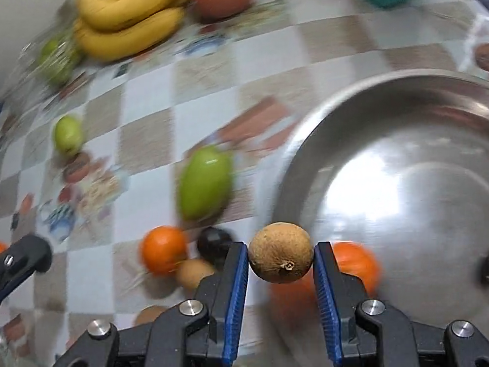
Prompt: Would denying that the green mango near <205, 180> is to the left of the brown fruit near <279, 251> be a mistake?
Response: Yes.

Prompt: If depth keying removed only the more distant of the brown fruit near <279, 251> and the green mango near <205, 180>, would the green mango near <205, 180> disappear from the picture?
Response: Yes.

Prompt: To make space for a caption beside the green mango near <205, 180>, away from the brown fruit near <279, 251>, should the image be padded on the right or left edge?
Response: Left.

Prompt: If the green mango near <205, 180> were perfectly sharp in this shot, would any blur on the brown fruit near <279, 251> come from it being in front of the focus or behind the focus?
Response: In front of the focus.

